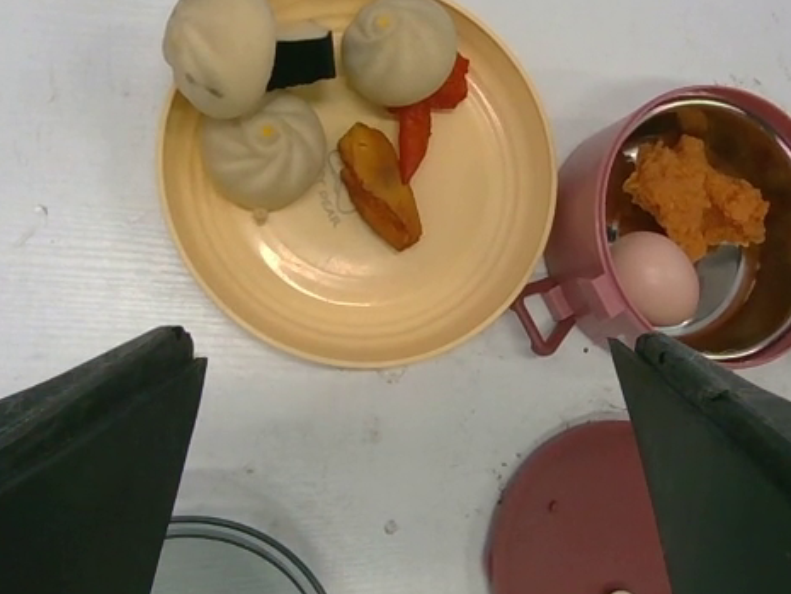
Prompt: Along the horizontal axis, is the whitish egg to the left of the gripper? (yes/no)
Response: No.

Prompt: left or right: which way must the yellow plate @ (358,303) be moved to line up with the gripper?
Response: Right.

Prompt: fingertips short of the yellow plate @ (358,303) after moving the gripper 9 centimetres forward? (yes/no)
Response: Yes.

